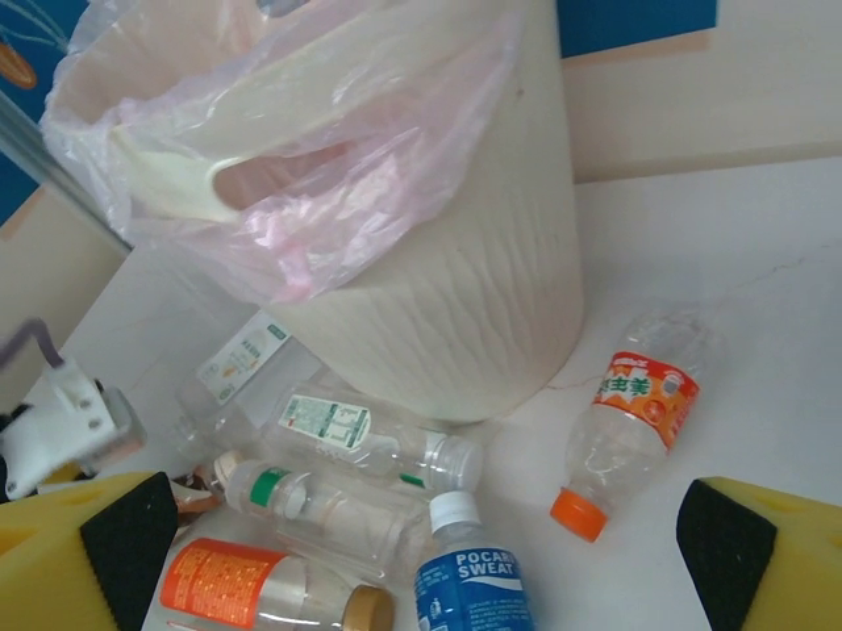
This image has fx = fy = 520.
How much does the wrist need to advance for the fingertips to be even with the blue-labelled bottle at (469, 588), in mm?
Along where the gripper points, the separation between its tips and the blue-labelled bottle at (469, 588) is 109 millimeters.
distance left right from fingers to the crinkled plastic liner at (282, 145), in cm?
The left-right offset of the crinkled plastic liner at (282, 145) with respect to the end effector is 5.2 centimeters left.
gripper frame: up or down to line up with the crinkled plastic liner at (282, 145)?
For pointing at the crinkled plastic liner at (282, 145), the required vertical shift in the gripper frame is up.
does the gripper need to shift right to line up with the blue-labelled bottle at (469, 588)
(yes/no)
yes
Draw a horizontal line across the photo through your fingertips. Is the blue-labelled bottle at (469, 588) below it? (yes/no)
Yes.
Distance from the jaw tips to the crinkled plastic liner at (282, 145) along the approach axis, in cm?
Ignoring sideways offset, the crinkled plastic liner at (282, 145) is ahead of the fingertips along the gripper's pointing direction by 12.4 centimeters.
